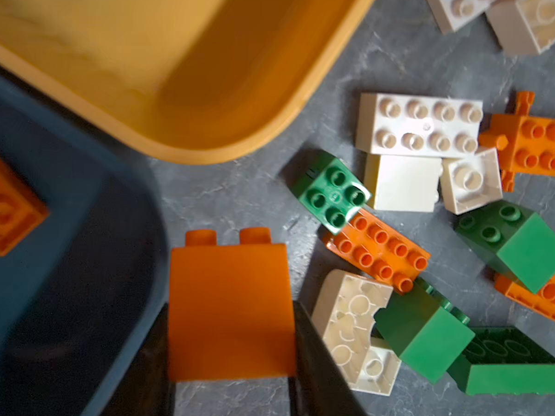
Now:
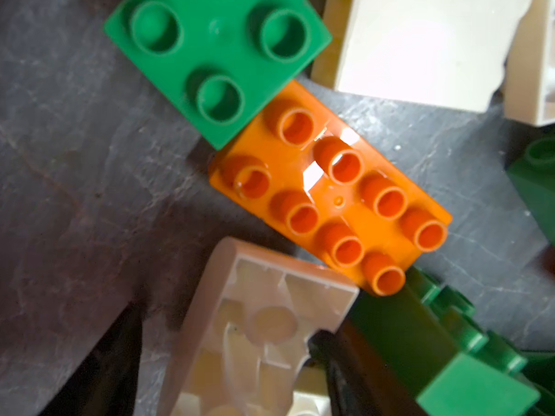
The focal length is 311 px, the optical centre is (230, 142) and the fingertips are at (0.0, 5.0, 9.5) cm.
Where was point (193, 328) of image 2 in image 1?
[323, 312]
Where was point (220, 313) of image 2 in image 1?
[337, 303]
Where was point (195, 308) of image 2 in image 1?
[321, 303]
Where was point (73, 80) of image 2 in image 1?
[269, 209]
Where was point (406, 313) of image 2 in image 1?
[414, 300]
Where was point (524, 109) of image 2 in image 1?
[451, 207]
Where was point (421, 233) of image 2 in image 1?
[416, 262]
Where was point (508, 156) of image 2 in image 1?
[453, 224]
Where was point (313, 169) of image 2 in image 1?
[368, 238]
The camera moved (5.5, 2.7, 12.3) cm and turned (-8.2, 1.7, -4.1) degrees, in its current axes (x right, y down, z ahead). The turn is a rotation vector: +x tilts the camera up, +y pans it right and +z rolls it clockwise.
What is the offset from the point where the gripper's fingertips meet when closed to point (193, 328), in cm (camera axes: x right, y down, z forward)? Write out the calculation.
Match in image 1: (323, 312)
Lens distortion: small
With the camera's turn undone = (323, 312) rotated by (8.2, -1.7, 4.1) degrees = (297, 262)
Disparity in x = 297 − 193 = 104 px
Pixels from centre = 297 − 230 = 67 px
Depth = (focal length × move right − pixels from centre × move ahead) / disparity = (311 × 5.5 − 67 × 12.3) / 104 = (1710.5 − 824.1) / 104 = 886.4 / 104 = 8.5 cm
Right of the camera ≈ -1.0 cm
Down from the camera ≈ 4.8 cm
Offset = (right, down, depth) − fingertips = (-1.0, 4.8, 8.5) − (0.0, 5.0, 9.5) = (-1.0, -0.2, -1.0) cm
If I closed now, would that point be between the fingertips? yes
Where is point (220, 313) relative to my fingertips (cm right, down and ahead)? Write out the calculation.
Match in image 1: (337, 303)
Lens distortion: small
With the camera's turn undone = (337, 303) rotated by (8.2, -1.7, 4.1) degrees = (311, 255)
Disparity in x = 311 − 220 = 91 px
Pixels from centre = 311 − 230 = 81 px
Depth = (focal length × move right − pixels from centre × move ahead) / disparity = (311 × 5.5 − 81 × 12.3) / 91 = (1710.5 − 996.3) / 91 = 714.2 / 91 = 7.8 cm
Right of the camera ≈ -0.3 cm
Down from the camera ≈ 4.0 cm
Offset = (right, down, depth) − fingertips = (-0.3, 4.0, 7.8) − (0.0, 5.0, 9.5) = (-0.3, -1.0, -1.7) cm
If I closed now, would that point be between the fingertips? maybe
